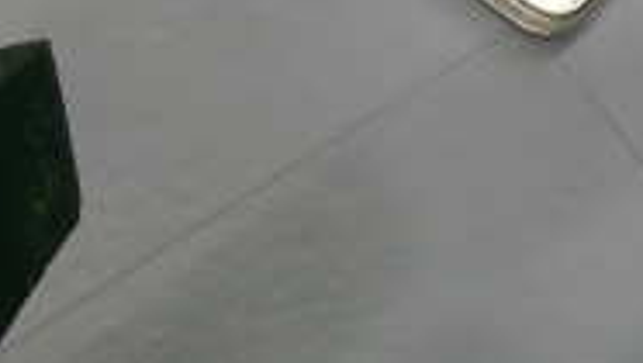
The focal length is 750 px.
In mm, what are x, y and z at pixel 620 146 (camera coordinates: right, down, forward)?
(62, -7, 151)

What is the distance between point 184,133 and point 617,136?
0.291 ft

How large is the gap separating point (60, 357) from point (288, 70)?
69 millimetres

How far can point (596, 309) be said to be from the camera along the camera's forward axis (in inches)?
5.60

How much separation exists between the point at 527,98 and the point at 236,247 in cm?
6.6

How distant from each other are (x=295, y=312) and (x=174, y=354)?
0.023 m

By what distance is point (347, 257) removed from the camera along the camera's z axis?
0.146 metres

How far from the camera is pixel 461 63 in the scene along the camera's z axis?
0.156 meters

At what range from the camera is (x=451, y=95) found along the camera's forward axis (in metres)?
0.154

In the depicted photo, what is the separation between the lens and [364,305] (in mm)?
143

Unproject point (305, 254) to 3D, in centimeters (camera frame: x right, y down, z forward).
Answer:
(-0.2, 1.4, 14.6)

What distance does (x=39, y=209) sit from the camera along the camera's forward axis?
0.284ft

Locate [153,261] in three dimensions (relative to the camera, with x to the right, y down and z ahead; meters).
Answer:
(-0.031, 0.015, 0.146)

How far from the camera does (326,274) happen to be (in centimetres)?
14.5

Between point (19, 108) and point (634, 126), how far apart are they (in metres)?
0.120

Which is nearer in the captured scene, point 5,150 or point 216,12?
point 5,150

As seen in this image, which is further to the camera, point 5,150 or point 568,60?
point 568,60

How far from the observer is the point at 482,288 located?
14.4cm

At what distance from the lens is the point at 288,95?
6.10 inches

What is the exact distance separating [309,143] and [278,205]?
14mm
